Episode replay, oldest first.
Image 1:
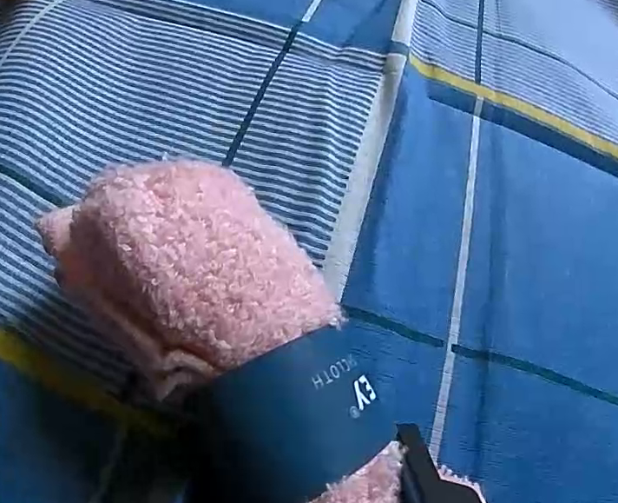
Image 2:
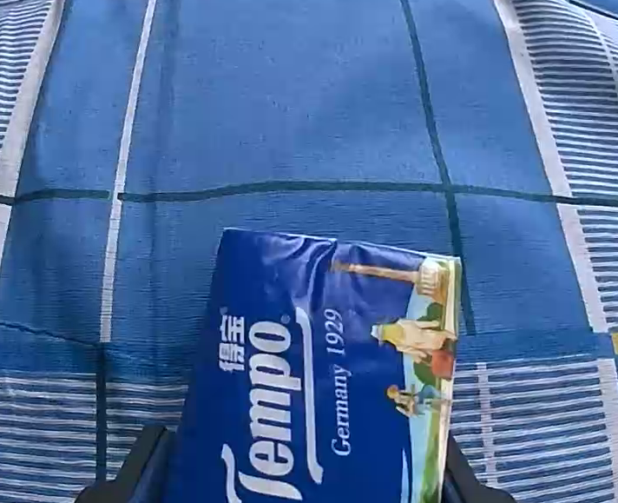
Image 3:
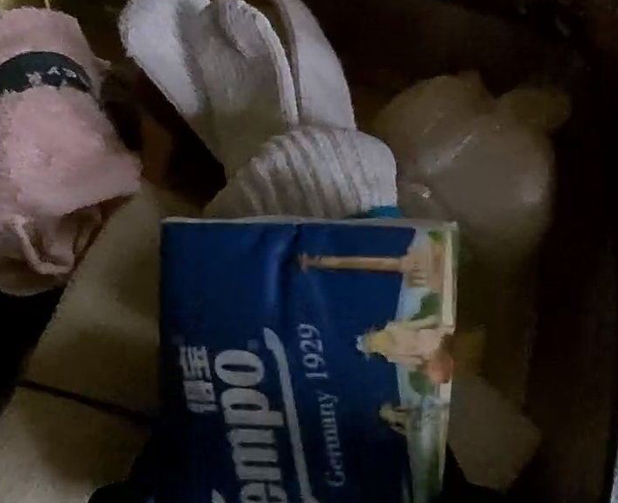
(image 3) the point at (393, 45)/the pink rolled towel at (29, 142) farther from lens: The point at (393, 45)
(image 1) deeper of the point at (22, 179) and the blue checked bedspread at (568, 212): The blue checked bedspread at (568, 212)
